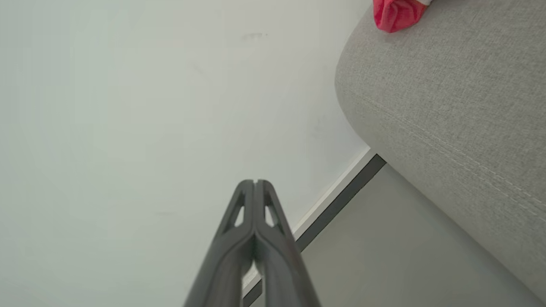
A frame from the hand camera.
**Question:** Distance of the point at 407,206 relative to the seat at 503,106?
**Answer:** 0.471 m

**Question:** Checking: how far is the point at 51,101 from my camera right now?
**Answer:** 0.511 m

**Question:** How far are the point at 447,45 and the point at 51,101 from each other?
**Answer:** 0.613 m

